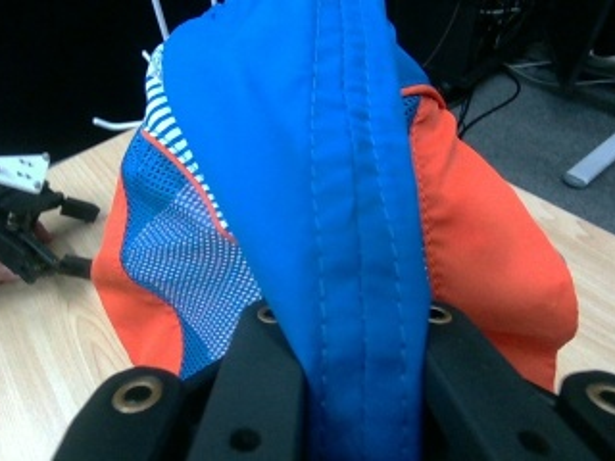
Question: Tell me the distance from the viewpoint to the spot at x=462, y=285.
Answer: 10.5 cm

Question: Is the cap at x=343, y=193 more than 5 cm from where the picture was taken?
Answer: yes

Question: For the spot at x=35, y=298 and the spot at x=93, y=385, how much farther from the camera is the first?
Answer: 6.6 cm

Question: Tell me if the spot at x=4, y=312 is nearer to the camera than 78 cm.
Answer: yes

Question: Where along the depth axis is the spot at x=531, y=50, counting from the camera?
Answer: 198.5 cm

Question: how far apart the cap at x=343, y=193 and the spot at x=391, y=431
Answer: 4.0 cm

Question: How much further away from here is the spot at x=421, y=33 than the spot at x=391, y=431?
Answer: 159.0 cm

